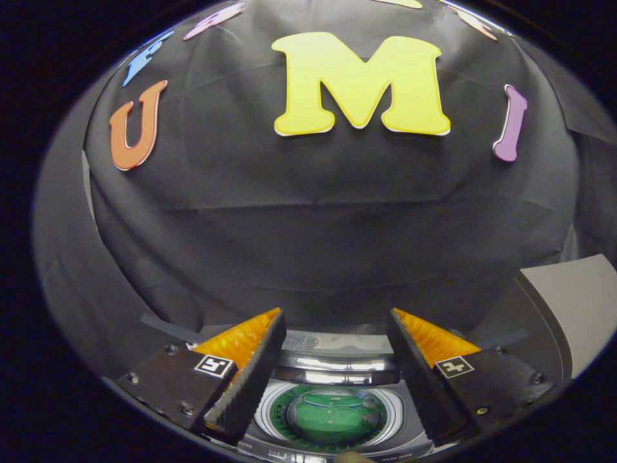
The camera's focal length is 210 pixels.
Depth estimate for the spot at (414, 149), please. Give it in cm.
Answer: 35.9 centimeters
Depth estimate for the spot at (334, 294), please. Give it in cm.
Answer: 60.5 centimeters
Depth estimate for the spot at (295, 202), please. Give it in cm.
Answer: 45.3 centimeters
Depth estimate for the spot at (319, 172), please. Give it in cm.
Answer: 41.2 centimeters
